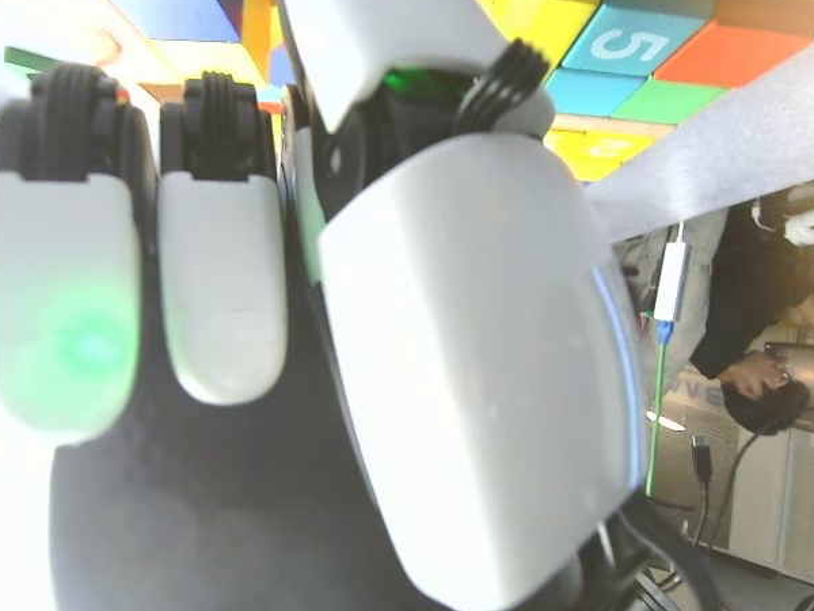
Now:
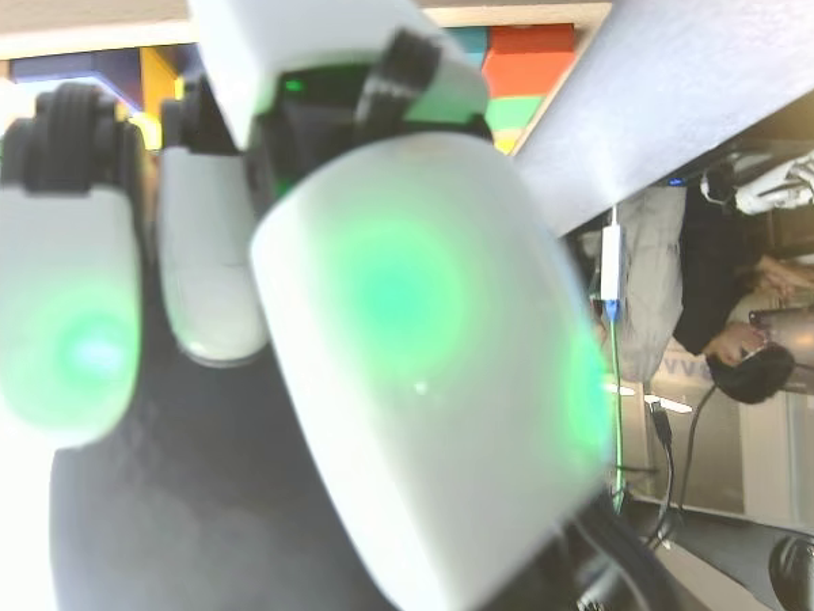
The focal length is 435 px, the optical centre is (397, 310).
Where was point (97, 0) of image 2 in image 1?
out of view
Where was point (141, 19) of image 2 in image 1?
out of view
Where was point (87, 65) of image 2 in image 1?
out of view
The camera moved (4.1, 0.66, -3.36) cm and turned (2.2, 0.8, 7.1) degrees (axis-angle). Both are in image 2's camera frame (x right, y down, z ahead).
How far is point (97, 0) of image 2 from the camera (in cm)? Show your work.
Same point in image 1: out of view, so can't triangulate
Depth by eye: about 12.2 cm
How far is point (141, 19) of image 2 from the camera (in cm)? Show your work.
Same point in image 1: out of view, so can't triangulate
Depth by eye: about 12.5 cm
